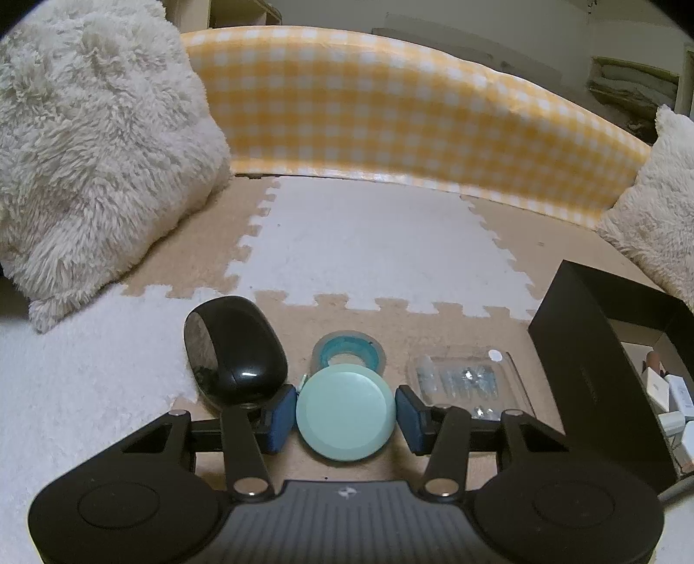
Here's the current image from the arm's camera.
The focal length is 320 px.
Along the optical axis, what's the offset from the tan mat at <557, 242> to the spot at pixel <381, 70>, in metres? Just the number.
-0.067
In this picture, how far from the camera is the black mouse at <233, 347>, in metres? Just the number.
0.161
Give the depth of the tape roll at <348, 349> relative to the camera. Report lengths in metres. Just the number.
0.200
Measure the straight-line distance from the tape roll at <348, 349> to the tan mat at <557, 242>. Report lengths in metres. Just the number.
0.387
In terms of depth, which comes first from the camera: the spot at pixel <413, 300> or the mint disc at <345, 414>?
mint disc at <345, 414>
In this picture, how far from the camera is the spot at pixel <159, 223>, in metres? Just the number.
0.261
